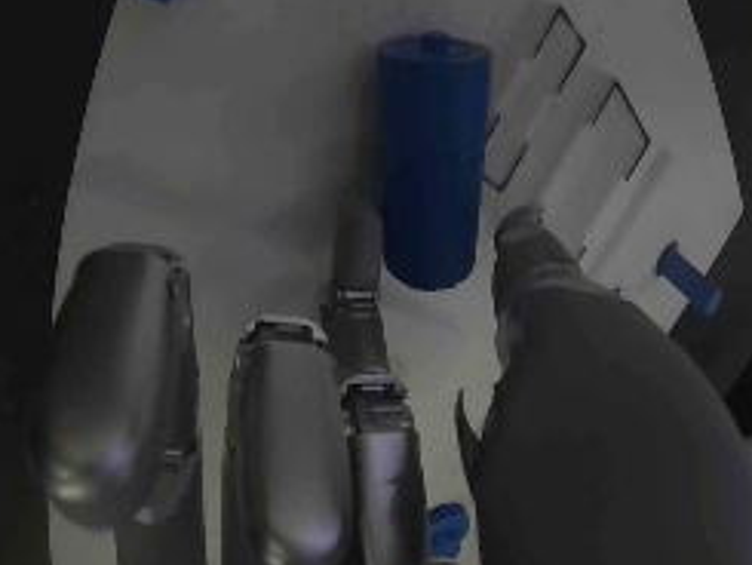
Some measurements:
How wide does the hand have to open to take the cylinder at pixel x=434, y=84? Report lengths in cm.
2.8 cm
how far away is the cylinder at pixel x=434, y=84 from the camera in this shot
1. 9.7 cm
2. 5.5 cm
1
